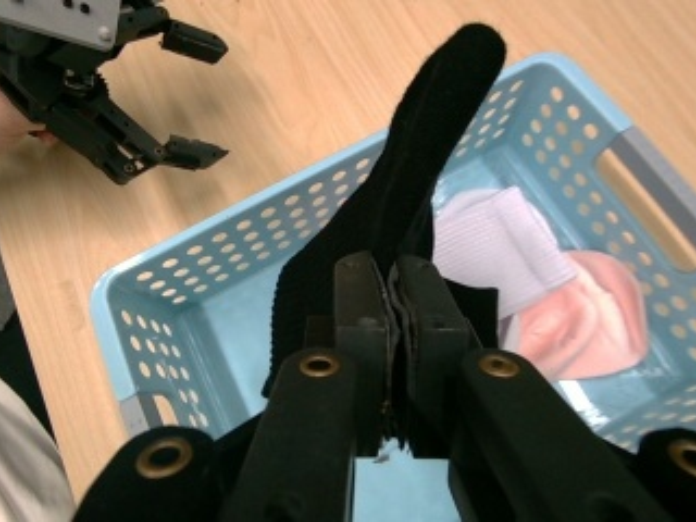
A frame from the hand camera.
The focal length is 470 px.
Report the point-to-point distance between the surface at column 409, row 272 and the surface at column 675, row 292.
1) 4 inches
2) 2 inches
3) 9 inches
3
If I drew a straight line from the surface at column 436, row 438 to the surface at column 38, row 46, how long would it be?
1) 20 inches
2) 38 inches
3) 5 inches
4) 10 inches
4
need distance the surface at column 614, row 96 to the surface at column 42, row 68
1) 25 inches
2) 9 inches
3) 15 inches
3
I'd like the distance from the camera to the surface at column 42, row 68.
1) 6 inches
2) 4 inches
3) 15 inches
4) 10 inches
4
